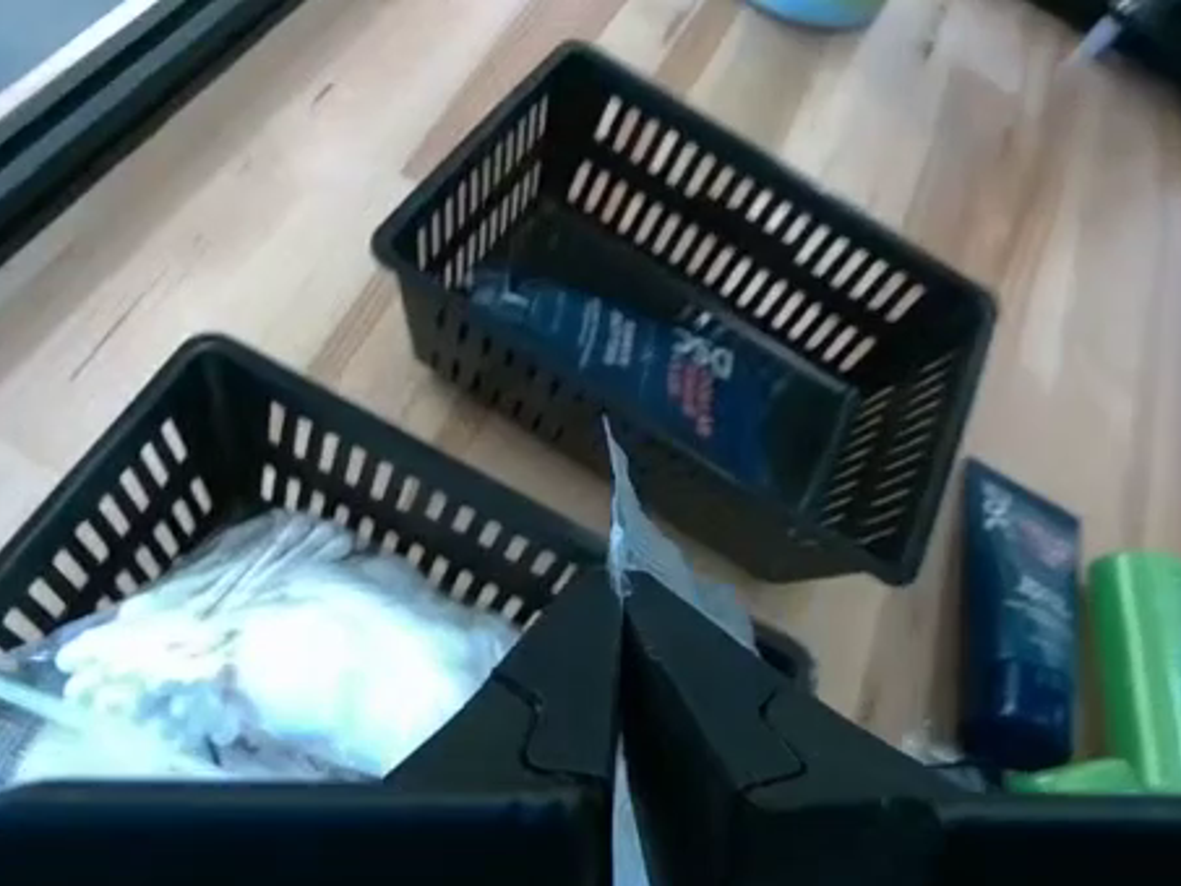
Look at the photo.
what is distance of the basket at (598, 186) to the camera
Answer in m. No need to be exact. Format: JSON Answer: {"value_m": 0.29}
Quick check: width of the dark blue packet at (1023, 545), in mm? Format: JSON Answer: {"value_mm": 36}
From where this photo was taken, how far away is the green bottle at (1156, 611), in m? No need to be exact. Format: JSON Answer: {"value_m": 0.26}
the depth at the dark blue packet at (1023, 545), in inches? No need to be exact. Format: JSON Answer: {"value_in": 11}
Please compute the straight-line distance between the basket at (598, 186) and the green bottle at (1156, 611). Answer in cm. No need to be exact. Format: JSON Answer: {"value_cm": 22}
